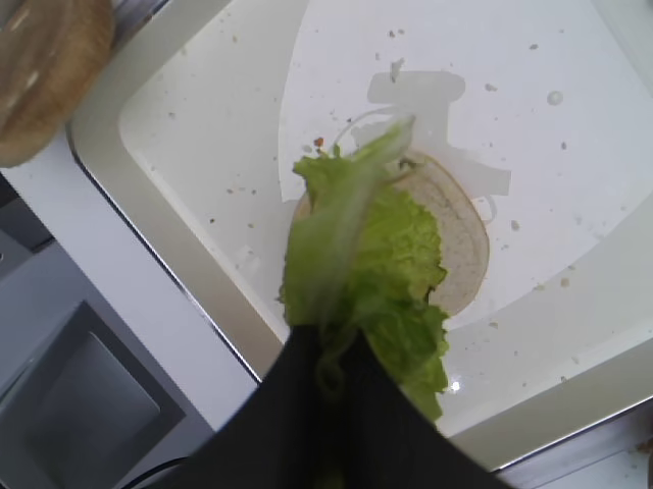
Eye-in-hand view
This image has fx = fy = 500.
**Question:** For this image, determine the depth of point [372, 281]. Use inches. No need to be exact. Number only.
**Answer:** 5

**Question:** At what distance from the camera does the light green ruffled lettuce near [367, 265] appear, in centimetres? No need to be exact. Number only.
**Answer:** 12

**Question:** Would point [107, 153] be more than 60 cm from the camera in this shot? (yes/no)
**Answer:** No

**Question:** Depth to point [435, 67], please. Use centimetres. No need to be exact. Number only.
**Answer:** 21

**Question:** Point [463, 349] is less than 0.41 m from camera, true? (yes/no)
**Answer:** Yes

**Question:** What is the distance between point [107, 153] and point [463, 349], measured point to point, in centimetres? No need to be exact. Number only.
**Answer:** 20

